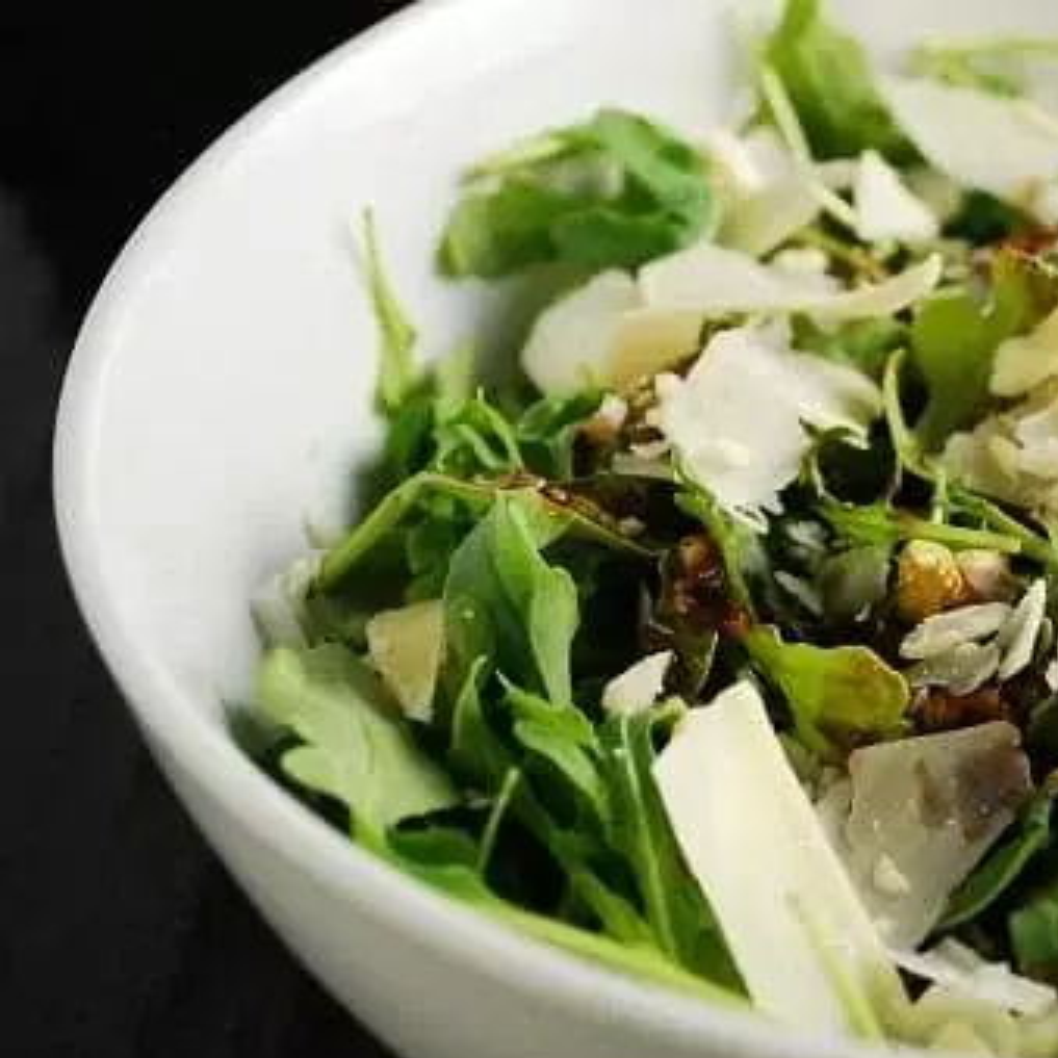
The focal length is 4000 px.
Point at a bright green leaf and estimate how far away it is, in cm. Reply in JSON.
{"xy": [582, 201], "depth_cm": 68.1}
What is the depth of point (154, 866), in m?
0.633
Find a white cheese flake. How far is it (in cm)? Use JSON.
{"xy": [772, 869], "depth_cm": 53.1}
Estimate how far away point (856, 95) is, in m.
0.709
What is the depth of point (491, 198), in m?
0.673
